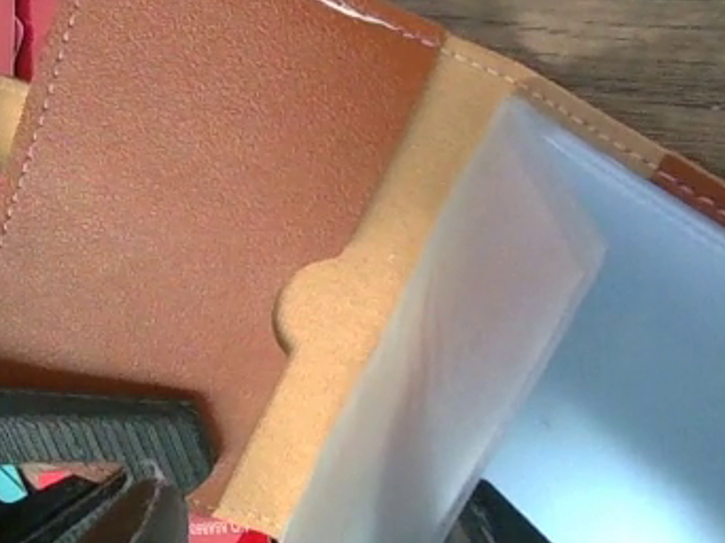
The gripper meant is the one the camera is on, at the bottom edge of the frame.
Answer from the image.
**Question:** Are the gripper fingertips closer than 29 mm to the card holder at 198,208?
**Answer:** no

